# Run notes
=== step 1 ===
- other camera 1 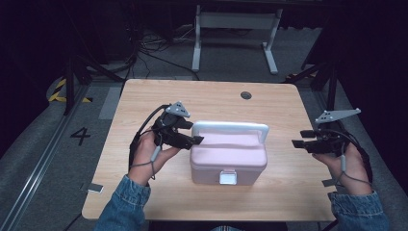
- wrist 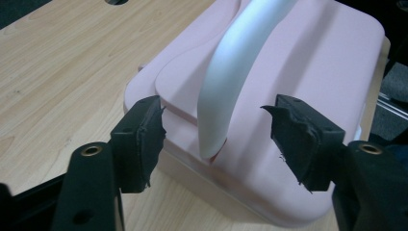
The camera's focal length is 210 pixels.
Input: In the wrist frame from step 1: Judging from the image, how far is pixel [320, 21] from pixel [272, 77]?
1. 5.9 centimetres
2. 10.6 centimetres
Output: 2. 10.6 centimetres
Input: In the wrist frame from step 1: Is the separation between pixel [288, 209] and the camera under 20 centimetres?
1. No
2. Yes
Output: 2. Yes
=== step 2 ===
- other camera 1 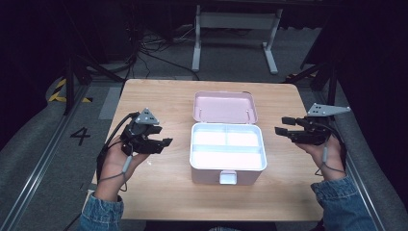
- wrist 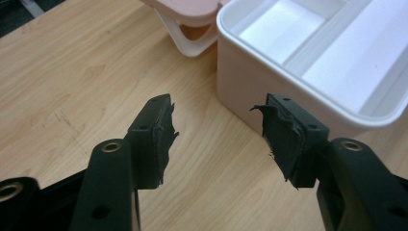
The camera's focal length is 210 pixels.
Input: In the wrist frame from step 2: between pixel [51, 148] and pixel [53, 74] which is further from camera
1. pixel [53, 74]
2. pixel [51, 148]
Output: 1. pixel [53, 74]
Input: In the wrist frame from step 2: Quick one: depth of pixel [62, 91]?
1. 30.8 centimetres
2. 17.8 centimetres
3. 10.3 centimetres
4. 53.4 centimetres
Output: 1. 30.8 centimetres
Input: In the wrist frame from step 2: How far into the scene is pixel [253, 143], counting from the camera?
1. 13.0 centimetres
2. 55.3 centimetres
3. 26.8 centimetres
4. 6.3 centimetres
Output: 3. 26.8 centimetres
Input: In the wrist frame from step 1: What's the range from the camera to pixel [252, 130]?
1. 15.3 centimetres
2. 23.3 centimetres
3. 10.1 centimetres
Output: 1. 15.3 centimetres
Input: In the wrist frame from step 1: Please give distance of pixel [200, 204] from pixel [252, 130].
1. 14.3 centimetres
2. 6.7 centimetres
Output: 1. 14.3 centimetres
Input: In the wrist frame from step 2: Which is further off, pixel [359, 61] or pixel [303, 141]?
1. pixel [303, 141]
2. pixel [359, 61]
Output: 2. pixel [359, 61]
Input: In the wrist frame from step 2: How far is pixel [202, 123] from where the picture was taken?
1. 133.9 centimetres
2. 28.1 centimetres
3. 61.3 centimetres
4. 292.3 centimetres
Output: 2. 28.1 centimetres
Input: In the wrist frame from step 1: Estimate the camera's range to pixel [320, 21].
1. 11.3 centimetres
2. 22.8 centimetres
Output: 2. 22.8 centimetres
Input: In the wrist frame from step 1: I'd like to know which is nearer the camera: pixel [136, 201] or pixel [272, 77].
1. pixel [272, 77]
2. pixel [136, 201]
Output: 1. pixel [272, 77]
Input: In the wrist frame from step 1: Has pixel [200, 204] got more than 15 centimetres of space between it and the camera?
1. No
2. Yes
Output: 2. Yes
